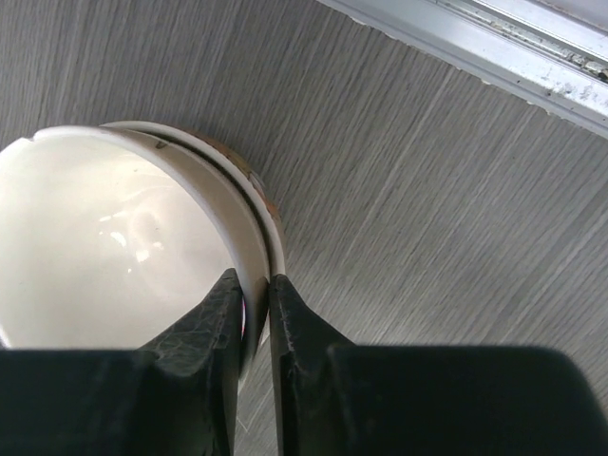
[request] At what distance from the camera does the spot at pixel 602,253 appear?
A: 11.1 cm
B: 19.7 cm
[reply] B
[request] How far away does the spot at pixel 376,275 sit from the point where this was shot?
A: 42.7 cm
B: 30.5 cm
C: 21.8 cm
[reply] C
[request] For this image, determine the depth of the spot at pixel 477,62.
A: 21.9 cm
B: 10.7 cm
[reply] A
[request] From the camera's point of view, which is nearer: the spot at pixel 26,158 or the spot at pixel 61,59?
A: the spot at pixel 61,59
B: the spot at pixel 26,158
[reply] B
